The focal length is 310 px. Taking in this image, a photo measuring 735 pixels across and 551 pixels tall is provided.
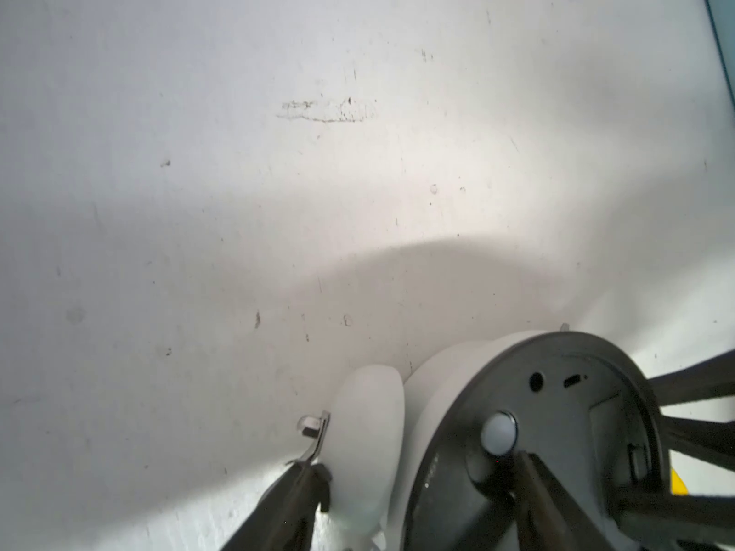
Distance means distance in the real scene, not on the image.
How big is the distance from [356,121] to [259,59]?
0.04 metres

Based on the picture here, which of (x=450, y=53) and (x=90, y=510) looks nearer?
(x=90, y=510)

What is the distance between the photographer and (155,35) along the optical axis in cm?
11.9

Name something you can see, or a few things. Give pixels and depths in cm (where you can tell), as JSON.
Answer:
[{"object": "white bell", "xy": [366, 429]}, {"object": "white knob", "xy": [499, 433], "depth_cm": 9.6}]

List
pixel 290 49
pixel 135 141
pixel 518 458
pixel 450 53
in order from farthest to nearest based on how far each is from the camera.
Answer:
1. pixel 450 53
2. pixel 290 49
3. pixel 135 141
4. pixel 518 458

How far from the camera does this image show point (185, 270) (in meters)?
0.12

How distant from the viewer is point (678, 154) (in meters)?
0.22

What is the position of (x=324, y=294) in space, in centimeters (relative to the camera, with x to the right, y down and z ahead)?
(-1.8, 0.8, 13.3)

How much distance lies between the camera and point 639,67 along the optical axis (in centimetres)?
20.9

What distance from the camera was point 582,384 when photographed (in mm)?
112

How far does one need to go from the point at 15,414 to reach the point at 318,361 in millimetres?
97

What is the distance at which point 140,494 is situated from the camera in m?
0.11

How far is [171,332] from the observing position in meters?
0.11

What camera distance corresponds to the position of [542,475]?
80mm

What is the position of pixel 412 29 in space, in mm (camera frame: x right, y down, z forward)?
(23, -114, 156)

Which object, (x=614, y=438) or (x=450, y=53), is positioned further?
(x=450, y=53)

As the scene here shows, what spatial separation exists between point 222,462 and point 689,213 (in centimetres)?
32.4

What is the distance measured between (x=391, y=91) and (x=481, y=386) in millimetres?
130
